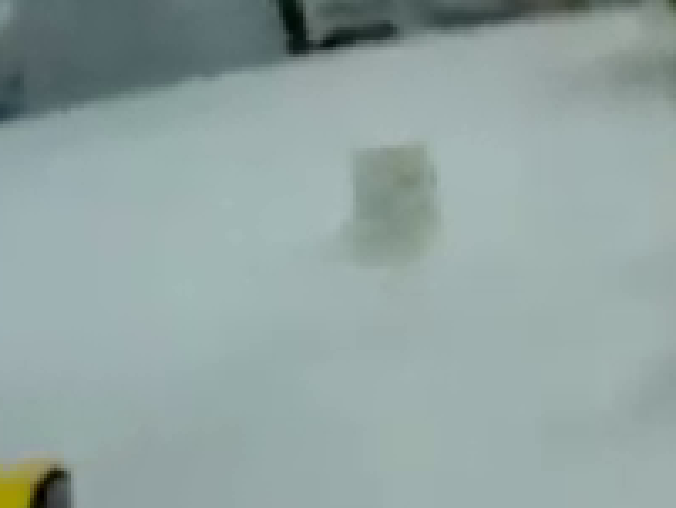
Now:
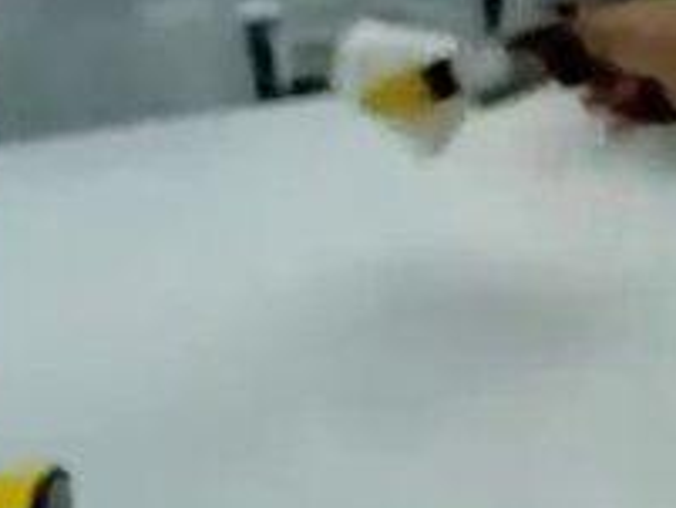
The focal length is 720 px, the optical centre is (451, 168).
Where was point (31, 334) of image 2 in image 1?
[78, 292]
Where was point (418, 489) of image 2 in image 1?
[472, 416]
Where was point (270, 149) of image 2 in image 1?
[306, 102]
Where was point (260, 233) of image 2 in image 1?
[301, 181]
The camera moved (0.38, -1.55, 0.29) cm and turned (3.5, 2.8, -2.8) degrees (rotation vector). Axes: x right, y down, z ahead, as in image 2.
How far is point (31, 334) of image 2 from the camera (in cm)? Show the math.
Same point in image 1: (78, 292)
Lens distortion: too large to triangulate
Estimated depth: about 44.2 cm
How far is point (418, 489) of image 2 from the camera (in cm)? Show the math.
Same point in image 1: (472, 416)
Lens distortion: too large to triangulate
Estimated depth: about 33.6 cm
